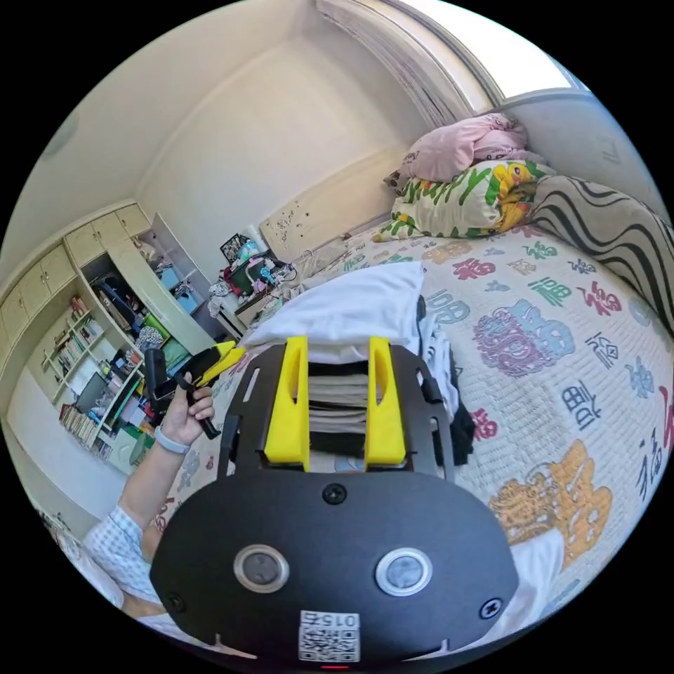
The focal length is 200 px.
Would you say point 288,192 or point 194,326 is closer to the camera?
point 288,192

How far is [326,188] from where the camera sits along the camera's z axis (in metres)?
1.463

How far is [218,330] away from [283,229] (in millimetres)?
1872

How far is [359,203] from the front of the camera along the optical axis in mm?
1514

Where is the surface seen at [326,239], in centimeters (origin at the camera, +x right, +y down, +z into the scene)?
(-11.3, -98.4, 173.7)

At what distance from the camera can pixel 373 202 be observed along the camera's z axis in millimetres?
1489

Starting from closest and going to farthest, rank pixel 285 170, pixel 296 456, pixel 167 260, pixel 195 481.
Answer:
1. pixel 296 456
2. pixel 195 481
3. pixel 285 170
4. pixel 167 260

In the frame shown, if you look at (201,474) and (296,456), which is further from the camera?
(201,474)

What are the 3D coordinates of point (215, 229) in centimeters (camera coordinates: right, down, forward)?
(-139.2, -128.8, 178.9)

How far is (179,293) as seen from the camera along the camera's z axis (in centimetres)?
211.8

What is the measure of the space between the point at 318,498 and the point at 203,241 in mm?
2760

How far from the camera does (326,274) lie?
45.42 inches

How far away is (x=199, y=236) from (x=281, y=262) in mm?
1230

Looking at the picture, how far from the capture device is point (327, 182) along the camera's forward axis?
1.428 metres

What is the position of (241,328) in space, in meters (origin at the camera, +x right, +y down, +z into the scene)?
(-1.053, -0.149, 2.018)

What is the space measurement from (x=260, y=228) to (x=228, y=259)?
1.890ft

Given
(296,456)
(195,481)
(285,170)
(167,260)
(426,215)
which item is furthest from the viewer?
(167,260)

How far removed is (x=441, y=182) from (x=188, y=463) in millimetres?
1536

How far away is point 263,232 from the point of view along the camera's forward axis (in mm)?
1760

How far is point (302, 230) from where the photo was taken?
5.612 ft

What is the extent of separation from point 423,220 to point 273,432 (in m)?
1.074

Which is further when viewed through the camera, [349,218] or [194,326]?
[194,326]

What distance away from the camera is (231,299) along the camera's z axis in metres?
1.920
